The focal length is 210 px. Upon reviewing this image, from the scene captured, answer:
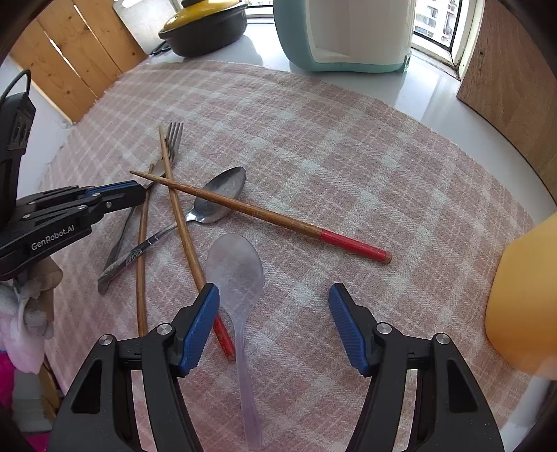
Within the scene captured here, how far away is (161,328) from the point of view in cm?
7.2

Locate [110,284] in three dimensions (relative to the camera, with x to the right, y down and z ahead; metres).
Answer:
(-0.150, 0.049, 0.149)

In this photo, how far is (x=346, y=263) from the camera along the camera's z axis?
0.125 metres

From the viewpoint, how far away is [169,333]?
70 mm

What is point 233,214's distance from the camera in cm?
14.8

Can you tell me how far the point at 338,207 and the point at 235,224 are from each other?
7.1 cm

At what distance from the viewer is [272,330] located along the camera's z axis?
120mm

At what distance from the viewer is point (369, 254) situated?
12.1 cm

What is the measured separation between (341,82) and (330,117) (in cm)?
6.6

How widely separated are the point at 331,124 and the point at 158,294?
0.194m

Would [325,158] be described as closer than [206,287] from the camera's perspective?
No

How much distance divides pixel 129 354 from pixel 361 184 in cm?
16.4

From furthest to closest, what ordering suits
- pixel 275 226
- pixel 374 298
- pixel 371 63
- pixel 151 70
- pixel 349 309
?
1. pixel 151 70
2. pixel 371 63
3. pixel 275 226
4. pixel 374 298
5. pixel 349 309

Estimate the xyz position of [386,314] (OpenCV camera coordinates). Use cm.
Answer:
(6.8, 5.1, 11.1)

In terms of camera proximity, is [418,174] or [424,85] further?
[424,85]

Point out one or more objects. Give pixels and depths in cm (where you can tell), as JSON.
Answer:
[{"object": "clear plastic spoon", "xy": [234, 267]}, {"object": "fork", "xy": [173, 134], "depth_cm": 17.6}, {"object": "yellow cup", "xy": [522, 295]}]

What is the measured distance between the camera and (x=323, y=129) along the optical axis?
160 millimetres

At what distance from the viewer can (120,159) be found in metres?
0.200
